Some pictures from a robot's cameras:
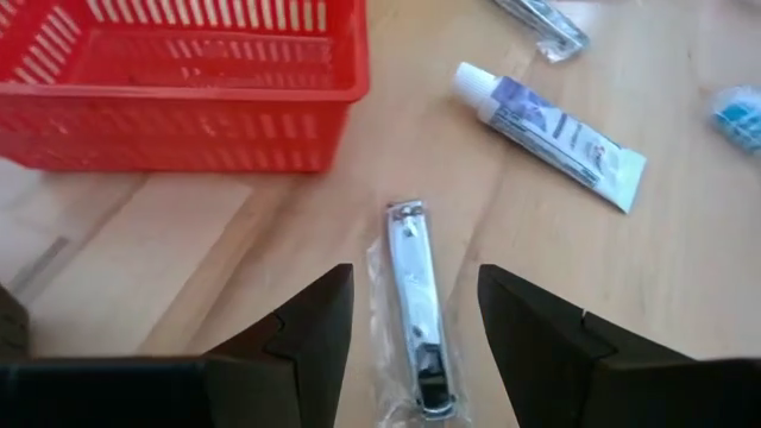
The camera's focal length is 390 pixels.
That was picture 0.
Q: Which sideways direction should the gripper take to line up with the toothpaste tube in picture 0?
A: Right
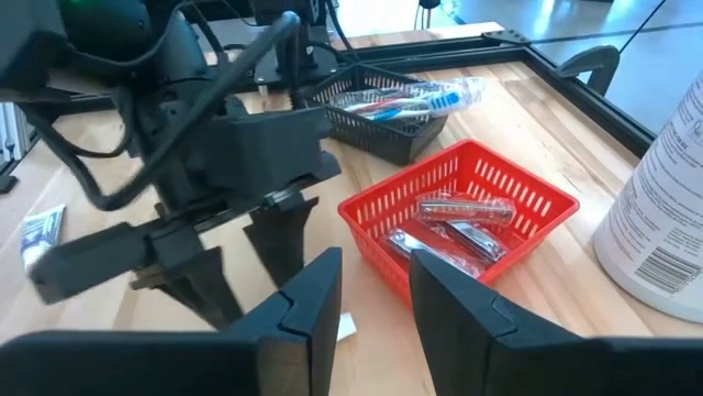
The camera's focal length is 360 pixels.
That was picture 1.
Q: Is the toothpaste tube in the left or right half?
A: Left
